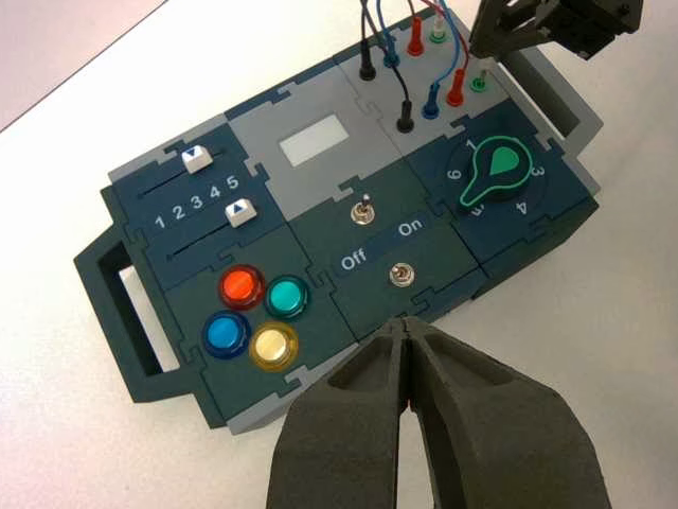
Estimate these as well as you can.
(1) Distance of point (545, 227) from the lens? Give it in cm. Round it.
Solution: About 32 cm
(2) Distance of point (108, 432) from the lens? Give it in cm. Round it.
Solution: About 39 cm
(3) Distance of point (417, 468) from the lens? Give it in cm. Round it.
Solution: About 36 cm
